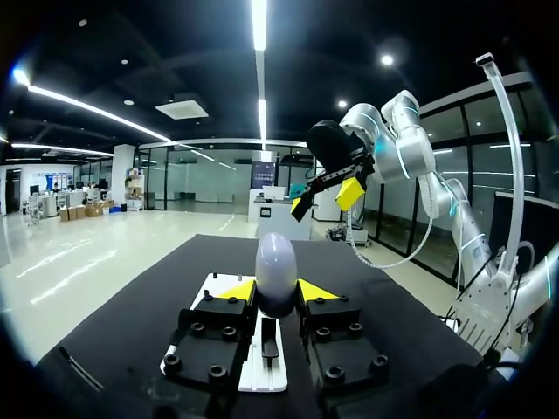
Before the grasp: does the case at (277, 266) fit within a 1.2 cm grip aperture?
nope
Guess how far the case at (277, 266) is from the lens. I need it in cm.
9.6 cm
